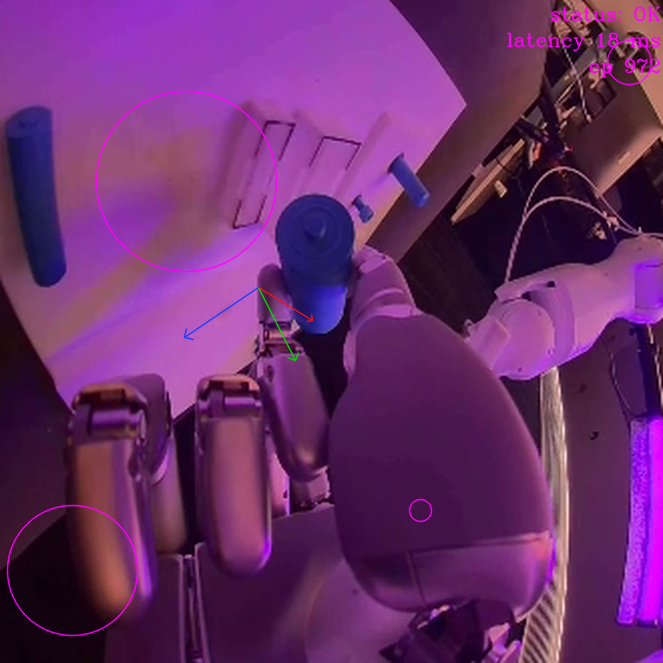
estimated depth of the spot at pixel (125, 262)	11.3 centimetres
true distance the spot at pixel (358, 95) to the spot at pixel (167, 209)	12.5 centimetres
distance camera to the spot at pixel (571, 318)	28.7 centimetres
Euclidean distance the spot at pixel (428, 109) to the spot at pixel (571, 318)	29.3 centimetres
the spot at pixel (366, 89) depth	14.8 centimetres
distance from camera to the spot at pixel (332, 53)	11.1 centimetres
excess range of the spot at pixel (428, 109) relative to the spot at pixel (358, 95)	7.0 centimetres
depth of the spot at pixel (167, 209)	11.4 centimetres
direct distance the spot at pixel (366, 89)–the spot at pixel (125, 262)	16.3 centimetres
